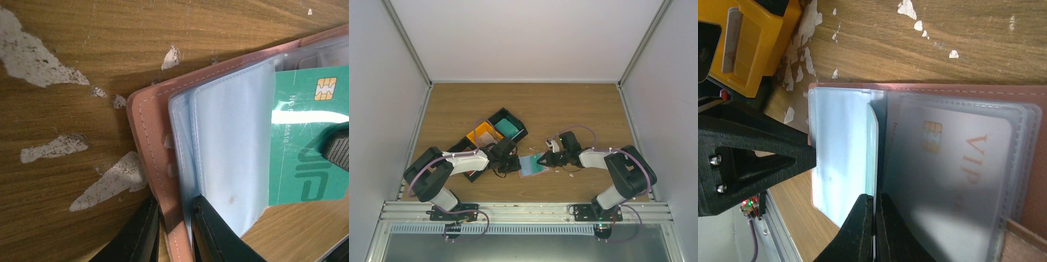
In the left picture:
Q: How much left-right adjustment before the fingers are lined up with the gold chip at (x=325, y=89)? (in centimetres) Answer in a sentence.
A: The left/right gap between the gripper fingers and the gold chip at (x=325, y=89) measures 7.3 centimeters right.
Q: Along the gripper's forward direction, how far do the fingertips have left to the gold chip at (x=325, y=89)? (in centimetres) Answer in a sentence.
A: To be level with the gold chip at (x=325, y=89), the gripper must still advance 3.0 centimeters.
